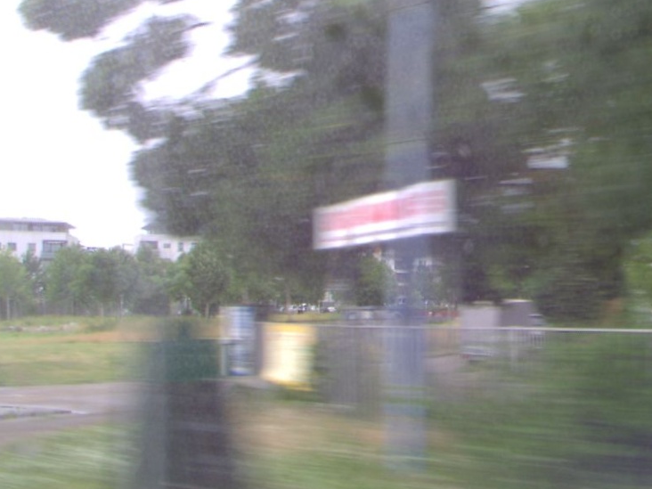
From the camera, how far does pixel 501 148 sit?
31.6ft

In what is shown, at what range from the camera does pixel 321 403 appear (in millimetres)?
10870

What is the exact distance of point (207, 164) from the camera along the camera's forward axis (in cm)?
1452

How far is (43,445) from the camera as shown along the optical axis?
9598mm

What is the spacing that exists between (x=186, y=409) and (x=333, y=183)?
5.22m

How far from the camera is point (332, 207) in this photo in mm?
10813

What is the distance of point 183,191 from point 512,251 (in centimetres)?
583

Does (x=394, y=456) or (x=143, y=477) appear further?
(x=394, y=456)

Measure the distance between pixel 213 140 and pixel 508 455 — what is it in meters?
8.43

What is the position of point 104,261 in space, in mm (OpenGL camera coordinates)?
(-14715, -1226, -62956)

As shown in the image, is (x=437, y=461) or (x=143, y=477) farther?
(x=437, y=461)

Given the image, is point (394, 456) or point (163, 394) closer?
point (163, 394)

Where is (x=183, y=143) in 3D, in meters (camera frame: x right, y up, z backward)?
(-1.90, 1.32, -12.69)

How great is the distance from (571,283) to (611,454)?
17.6m

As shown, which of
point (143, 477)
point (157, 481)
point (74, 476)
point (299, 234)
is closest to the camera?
point (143, 477)

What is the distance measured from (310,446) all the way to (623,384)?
2771 millimetres

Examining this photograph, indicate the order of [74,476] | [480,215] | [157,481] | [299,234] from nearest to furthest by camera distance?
1. [157,481]
2. [74,476]
3. [480,215]
4. [299,234]

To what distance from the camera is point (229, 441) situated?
5.16m

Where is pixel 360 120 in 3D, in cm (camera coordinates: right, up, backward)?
(41, 129, -975)

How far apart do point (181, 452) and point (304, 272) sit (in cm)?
677

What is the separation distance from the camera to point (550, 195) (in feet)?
31.0

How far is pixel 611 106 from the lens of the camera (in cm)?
583

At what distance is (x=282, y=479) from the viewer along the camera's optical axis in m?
6.55
